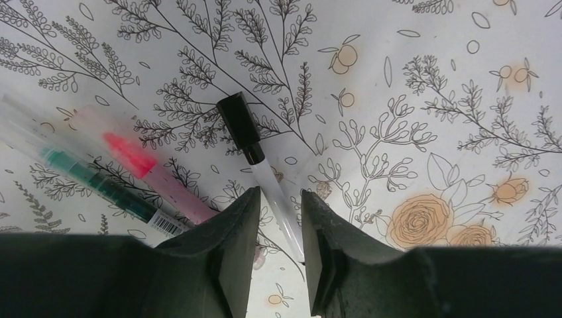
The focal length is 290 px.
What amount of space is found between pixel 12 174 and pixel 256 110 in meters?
0.127

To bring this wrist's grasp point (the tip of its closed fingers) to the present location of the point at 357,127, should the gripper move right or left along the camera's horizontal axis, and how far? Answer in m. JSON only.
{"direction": "right", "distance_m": 0.040}

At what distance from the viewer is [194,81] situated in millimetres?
131

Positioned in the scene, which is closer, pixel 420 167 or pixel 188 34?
pixel 188 34

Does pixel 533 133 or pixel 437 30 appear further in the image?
pixel 533 133

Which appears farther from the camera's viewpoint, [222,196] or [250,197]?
[222,196]

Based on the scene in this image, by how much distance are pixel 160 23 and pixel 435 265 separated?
13.4cm

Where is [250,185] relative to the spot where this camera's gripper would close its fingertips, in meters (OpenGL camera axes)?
(-0.015, 0.006, -0.003)

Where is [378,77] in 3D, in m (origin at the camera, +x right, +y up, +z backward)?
(0.046, 0.041, -0.136)

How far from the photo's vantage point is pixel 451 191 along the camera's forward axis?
0.535ft

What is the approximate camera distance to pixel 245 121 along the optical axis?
132mm

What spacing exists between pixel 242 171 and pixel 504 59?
0.140 m

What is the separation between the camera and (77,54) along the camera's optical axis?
124 mm

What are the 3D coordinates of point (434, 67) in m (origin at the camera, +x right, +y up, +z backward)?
(0.073, 0.045, -0.136)

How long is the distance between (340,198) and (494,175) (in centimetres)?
8.9

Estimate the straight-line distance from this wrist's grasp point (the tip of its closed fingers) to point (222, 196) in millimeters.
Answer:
31

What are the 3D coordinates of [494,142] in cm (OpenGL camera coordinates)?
(11.5, 1.0, -15.3)

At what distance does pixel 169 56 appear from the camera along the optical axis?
12.6cm

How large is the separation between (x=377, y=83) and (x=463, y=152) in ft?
0.212

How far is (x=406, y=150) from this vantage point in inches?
5.96

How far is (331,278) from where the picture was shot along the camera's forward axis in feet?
0.213

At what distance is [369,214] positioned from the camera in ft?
0.541

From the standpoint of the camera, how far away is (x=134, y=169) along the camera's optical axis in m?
0.133

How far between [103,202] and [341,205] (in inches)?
5.09

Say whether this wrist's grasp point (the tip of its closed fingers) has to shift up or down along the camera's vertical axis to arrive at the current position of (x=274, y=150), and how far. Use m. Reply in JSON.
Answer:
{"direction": "up", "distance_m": 0.025}
